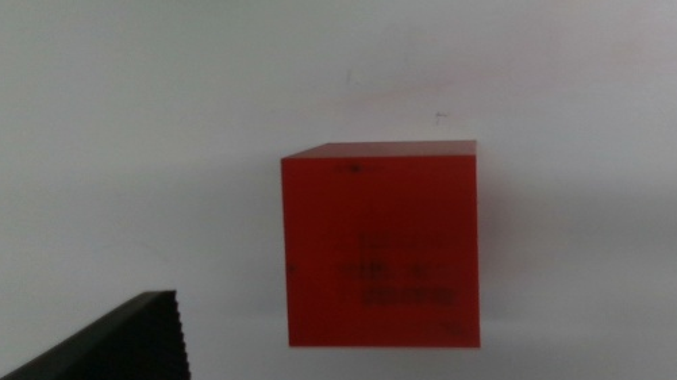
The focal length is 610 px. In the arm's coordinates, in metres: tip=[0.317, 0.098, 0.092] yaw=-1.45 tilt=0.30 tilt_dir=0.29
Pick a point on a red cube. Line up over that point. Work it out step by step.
Red cube: at (379, 195)
Spot straight below the gripper: (445, 301)
Offset right in the image: about -0.015 m
Offset up in the image: about 0.025 m
Image right, in the arm's axes = (cos(yaw), sin(yaw)) = (cos(-1.45), sin(-1.45)) = (0.121, -0.993)
Image up, in the arm's axes = (-sin(yaw), cos(yaw)) = (0.993, 0.121)
Move = offset right * image right + offset up * image up = -0.015 * (0.121, -0.993) + 0.025 * (0.993, 0.121) = (0.023, 0.018) m
Target = tip + move = (0.317, 0.098) + (0.023, 0.018) = (0.340, 0.116) m
Distance to move = sqrt(0.023^2 + 0.018^2) = 0.029 m
Lined up already (within 0.02 m)? 0.029 >= 0.02, so no
